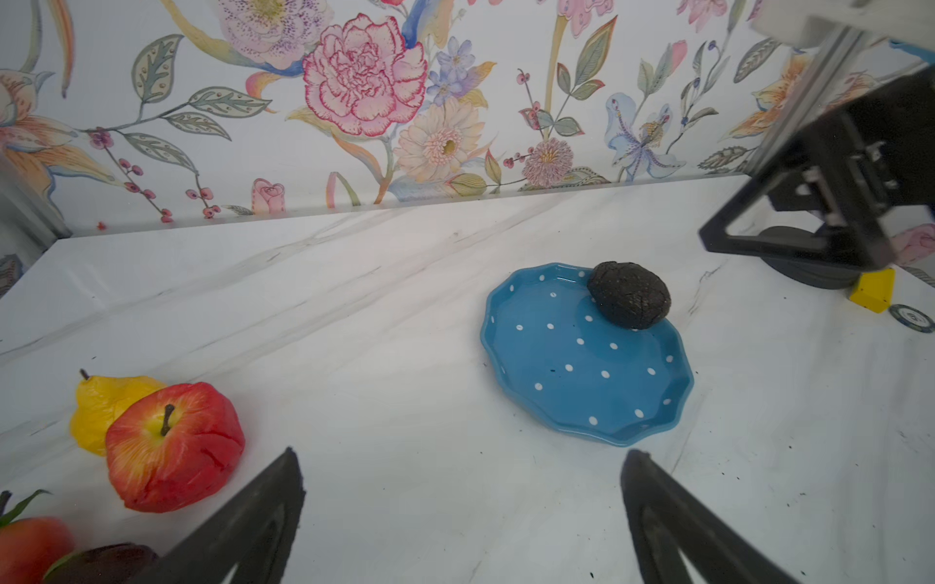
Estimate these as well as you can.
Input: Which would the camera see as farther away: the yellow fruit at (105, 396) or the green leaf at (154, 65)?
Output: The green leaf is more distant.
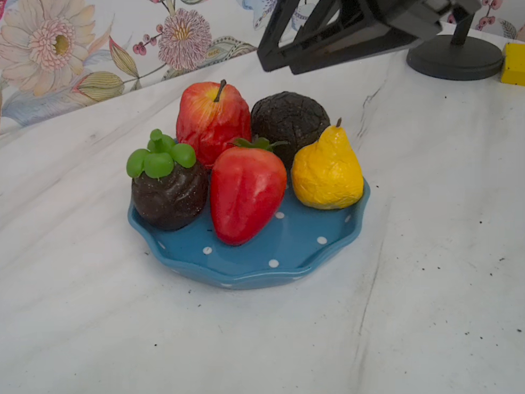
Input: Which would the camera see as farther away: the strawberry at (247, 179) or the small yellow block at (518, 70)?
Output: The small yellow block is more distant.
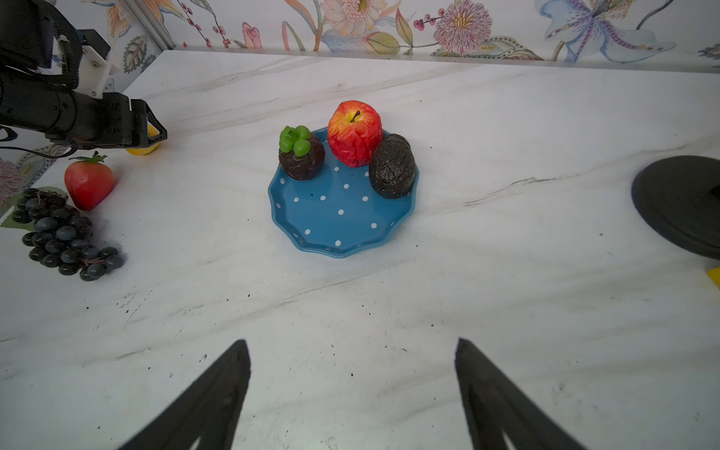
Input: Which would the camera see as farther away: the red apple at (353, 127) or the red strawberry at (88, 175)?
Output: The red strawberry is more distant.
